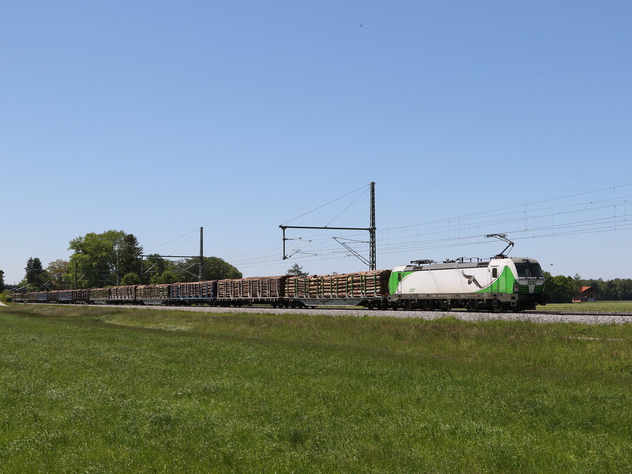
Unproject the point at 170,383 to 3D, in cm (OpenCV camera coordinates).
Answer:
(-420, 422, 1639)

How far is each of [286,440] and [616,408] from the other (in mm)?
8063

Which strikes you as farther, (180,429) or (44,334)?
(44,334)

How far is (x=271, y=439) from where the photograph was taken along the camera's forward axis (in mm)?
10570

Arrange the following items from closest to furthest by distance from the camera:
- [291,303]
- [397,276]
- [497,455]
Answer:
[497,455]
[397,276]
[291,303]

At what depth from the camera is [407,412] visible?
12707mm

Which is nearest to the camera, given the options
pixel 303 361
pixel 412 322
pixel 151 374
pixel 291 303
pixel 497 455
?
pixel 497 455

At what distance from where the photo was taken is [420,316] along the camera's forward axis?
35.5 meters

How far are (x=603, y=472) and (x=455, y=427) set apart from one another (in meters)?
3.02

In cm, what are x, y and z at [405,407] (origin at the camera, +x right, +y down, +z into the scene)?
(208, 398, 1325)

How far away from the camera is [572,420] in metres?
12.1

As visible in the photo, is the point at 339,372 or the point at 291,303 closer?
the point at 339,372

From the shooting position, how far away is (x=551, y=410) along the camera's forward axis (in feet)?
42.5

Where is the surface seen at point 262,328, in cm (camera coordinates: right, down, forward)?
(-356, 608, 3788)

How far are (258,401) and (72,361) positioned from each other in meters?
10.6

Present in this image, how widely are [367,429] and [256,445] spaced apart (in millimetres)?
2319

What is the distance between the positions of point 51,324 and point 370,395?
39.8m

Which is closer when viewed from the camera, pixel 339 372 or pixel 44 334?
pixel 339 372

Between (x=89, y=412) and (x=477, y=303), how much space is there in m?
31.2

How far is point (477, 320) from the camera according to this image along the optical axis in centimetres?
3043

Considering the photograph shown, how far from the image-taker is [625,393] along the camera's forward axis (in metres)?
15.2

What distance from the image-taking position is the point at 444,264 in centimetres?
4174

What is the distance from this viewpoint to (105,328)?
1621 inches
